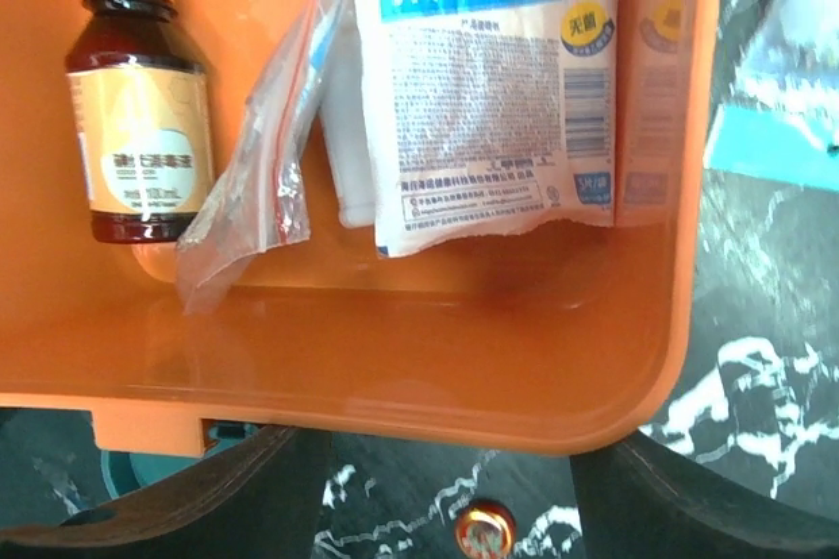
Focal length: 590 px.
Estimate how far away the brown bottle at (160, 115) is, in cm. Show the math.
True span ≈ 4.3 cm
Endpoints: (78, 129), (209, 108)
Apparent span = √((209 − 78)² + (129 − 108)²) = 133 px
Depth = focal length × true span ÷ apparent span = 590 × 4.3 ÷ 133 = 19.1 cm
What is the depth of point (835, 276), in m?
0.21
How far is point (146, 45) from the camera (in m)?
0.19
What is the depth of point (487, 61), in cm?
16.3
